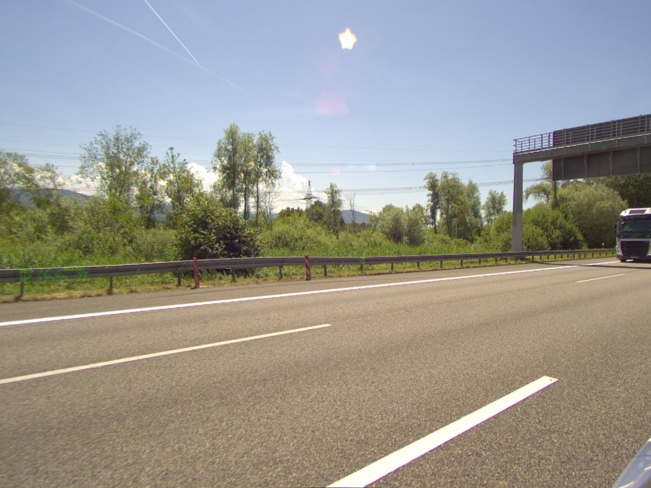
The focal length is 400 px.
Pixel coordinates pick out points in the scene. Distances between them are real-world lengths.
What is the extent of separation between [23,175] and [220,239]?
31948mm

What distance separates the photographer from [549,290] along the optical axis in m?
11.6

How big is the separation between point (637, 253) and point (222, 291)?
30.5 metres

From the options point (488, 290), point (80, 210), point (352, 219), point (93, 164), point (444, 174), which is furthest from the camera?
point (444, 174)

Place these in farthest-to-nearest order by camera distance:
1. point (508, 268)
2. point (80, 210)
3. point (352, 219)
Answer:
point (352, 219), point (80, 210), point (508, 268)

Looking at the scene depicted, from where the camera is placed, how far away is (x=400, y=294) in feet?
35.8

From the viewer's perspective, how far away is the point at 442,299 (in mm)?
10000

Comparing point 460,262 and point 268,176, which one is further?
point 268,176

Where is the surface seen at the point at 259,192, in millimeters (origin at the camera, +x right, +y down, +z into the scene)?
(-6508, -4901, 40129)

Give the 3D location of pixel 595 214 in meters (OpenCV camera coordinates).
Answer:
(34.63, -3.58, 50.73)

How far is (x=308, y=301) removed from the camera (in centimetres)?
982

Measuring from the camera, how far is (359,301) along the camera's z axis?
973cm

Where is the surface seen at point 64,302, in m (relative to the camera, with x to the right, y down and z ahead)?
(-6.13, 1.33, 9.73)

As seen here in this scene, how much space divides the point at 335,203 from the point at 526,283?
55.1 m

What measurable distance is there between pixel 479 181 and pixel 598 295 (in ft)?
240

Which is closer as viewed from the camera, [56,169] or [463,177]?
[56,169]

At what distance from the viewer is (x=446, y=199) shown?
74344 mm

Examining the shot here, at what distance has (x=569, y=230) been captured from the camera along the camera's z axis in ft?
138

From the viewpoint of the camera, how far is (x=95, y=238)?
79.8 feet

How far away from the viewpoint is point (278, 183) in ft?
136

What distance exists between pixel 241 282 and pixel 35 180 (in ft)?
116

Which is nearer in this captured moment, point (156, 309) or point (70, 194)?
point (156, 309)

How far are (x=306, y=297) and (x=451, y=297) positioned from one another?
12.1ft
